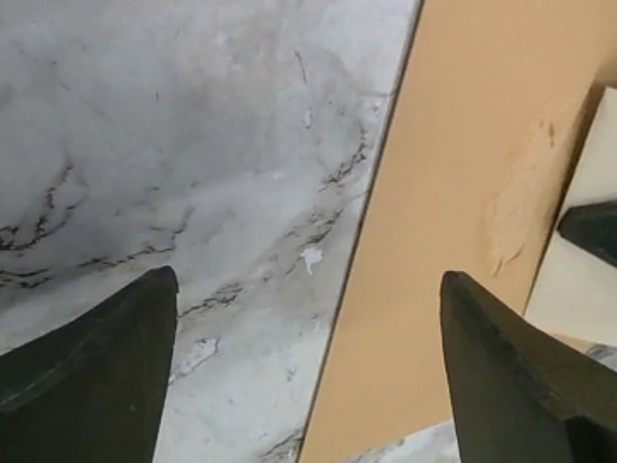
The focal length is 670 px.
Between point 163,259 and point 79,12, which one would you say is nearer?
point 79,12

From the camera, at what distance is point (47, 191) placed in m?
0.143

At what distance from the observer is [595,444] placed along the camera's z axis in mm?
61

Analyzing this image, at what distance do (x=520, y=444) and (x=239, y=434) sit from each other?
14.5 centimetres

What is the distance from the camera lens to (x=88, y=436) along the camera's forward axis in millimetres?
99

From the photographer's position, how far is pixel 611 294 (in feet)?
0.882

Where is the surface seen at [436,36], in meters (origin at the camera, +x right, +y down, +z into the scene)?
(0.035, -0.054, 0.181)

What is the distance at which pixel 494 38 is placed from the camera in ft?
0.637

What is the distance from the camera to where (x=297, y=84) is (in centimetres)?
16.4

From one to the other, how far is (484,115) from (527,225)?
0.201 feet

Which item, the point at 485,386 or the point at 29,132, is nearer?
the point at 485,386

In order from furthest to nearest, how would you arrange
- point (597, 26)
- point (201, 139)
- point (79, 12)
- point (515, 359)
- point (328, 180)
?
point (597, 26) > point (328, 180) > point (201, 139) > point (79, 12) > point (515, 359)

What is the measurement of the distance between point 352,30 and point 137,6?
55mm

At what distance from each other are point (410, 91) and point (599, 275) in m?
0.132

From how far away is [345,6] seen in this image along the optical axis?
16.1 cm

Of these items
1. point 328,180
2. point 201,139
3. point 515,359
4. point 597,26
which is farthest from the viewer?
point 597,26

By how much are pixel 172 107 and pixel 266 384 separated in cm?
10.0

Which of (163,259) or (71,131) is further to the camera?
(163,259)

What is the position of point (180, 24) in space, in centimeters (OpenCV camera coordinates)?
(-2.7, -4.4, 14.1)

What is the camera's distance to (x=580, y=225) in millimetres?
247

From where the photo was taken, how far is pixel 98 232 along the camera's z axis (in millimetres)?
154

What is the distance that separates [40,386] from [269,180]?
97mm

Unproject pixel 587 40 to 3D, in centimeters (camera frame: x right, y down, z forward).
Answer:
(9.2, -6.3, 21.6)
